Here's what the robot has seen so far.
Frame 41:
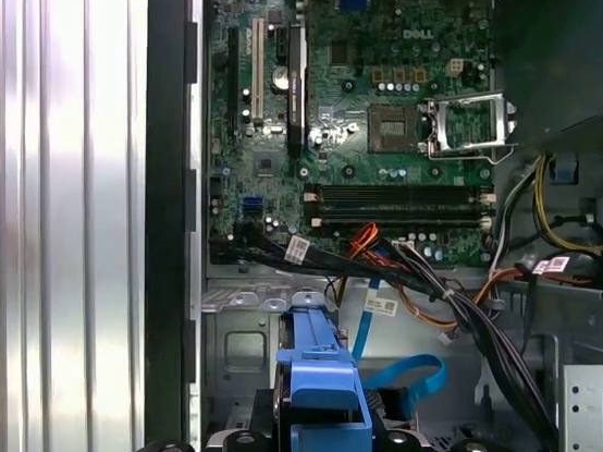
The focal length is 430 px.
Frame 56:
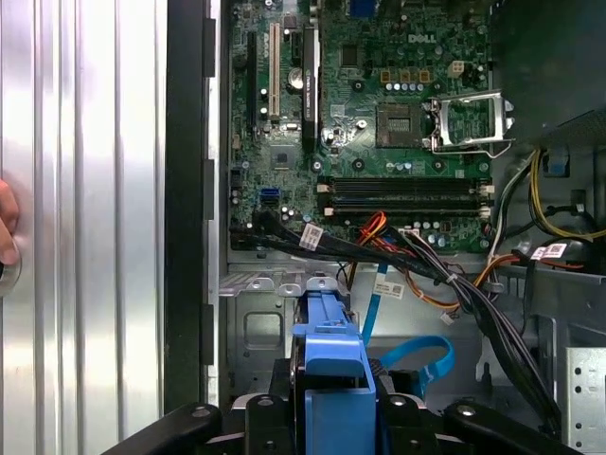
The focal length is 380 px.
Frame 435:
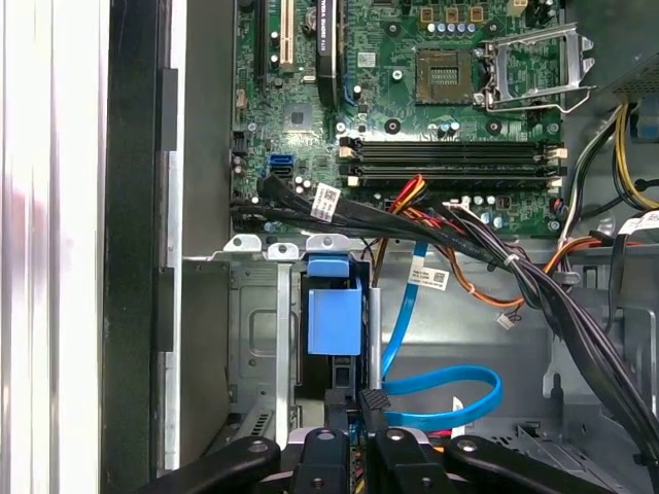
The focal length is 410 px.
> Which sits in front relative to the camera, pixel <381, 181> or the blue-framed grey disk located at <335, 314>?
blue-framed grey disk located at <335, 314>
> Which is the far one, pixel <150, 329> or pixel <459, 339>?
pixel <459, 339>
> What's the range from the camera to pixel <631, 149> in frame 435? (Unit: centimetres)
30.8
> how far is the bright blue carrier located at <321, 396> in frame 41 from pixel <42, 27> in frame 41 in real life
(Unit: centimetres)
43.2
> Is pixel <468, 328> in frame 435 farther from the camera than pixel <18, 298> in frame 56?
no
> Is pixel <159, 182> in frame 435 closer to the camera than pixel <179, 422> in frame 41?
yes
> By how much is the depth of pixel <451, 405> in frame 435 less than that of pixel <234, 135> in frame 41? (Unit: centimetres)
5.7
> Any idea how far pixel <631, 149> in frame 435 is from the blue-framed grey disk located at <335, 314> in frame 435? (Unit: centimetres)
29.0
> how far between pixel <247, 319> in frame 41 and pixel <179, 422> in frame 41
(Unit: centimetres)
17.3
